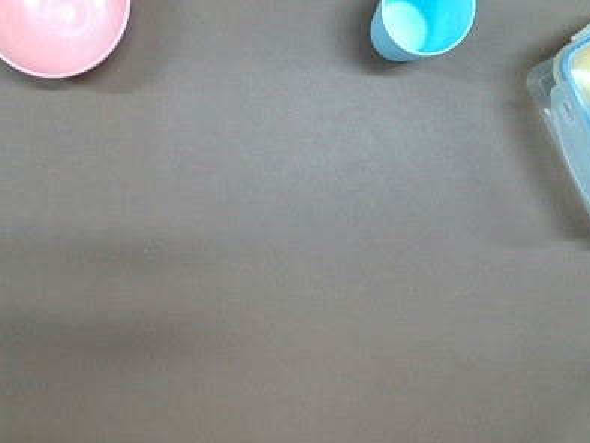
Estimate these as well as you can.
Find the depth of the spot at pixel [334, 181]. Looks like 22.7 inches.
What's the camera depth reading for the spot at pixel [213, 280]? Its depth is about 22.4 inches.
How far away from the viewer does the spot at pixel [39, 294] sit? Looks like 21.7 inches.
If I'm looking through this camera, how far away is the spot at pixel [252, 289]? 22.6 inches from the camera.
How far does the spot at pixel [264, 190] lie from the point of view of this shot? That's 22.4 inches.
how far away is the spot at pixel [252, 289] from the spot at pixel [264, 190] 3.9 inches
How far off is the spot at pixel [39, 294] from the spot at pixel [358, 178]? They're about 13.2 inches apart.
